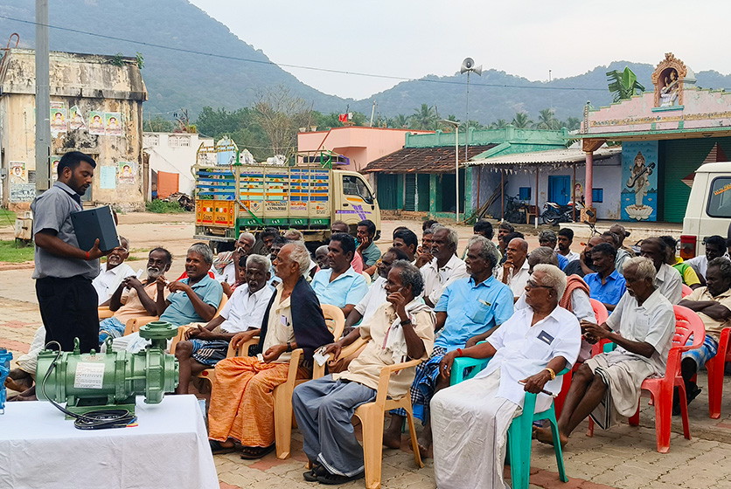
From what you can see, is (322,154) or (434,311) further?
(322,154)

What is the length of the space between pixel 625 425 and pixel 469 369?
1.38 meters

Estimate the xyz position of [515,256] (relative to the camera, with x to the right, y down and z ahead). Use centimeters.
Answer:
(122, 10, 608)

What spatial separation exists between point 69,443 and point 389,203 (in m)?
31.4

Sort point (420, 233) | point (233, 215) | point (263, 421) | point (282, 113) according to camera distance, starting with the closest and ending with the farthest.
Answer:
point (263, 421) < point (233, 215) < point (420, 233) < point (282, 113)

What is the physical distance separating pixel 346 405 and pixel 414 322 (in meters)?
0.67

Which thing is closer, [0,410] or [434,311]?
[0,410]

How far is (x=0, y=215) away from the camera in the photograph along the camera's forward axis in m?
29.2

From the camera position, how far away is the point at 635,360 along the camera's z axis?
4.85 metres

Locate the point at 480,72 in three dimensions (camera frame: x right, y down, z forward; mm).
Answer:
(4389, -6558, 28609)

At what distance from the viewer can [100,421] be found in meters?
2.82

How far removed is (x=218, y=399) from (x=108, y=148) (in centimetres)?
2763

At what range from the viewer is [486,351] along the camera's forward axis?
183 inches

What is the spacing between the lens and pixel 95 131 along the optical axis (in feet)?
98.4

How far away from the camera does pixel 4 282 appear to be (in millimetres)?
13445

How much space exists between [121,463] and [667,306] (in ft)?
11.6

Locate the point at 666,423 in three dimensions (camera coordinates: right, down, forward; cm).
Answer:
(190, 113, 473)

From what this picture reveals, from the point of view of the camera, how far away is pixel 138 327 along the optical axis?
623cm

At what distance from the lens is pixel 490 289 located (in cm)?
511

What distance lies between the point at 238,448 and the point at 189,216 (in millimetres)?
29322

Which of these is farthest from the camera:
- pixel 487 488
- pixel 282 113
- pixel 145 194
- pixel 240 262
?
pixel 282 113

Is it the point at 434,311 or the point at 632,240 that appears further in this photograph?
the point at 632,240

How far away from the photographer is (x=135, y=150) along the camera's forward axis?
31.0 metres
